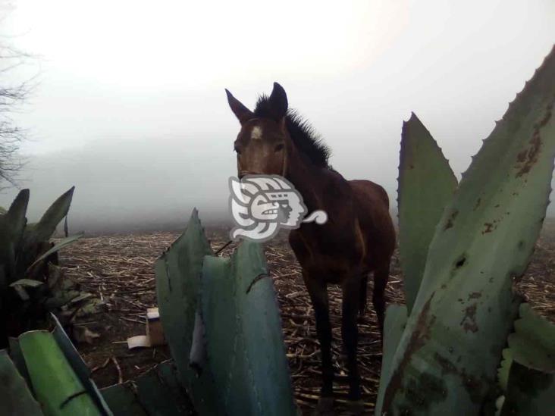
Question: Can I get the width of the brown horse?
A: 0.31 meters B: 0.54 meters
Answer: B

